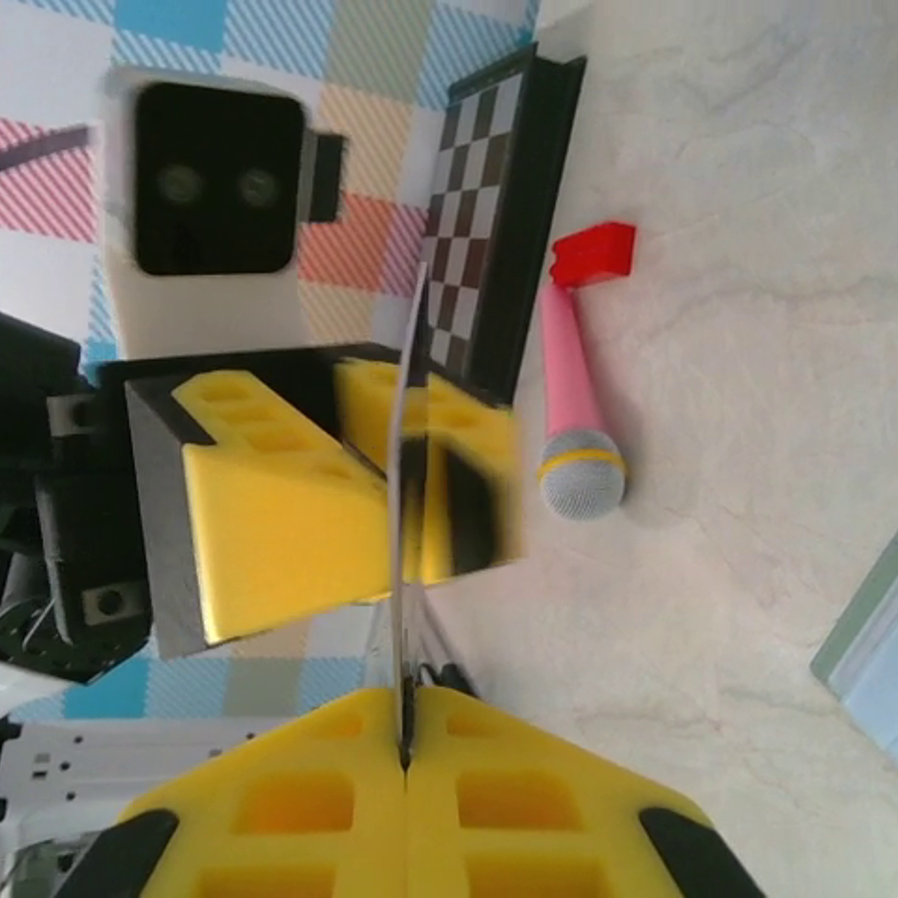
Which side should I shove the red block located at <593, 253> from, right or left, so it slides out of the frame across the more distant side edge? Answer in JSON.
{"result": "right"}
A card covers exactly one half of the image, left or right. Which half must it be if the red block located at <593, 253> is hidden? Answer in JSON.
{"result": "right"}
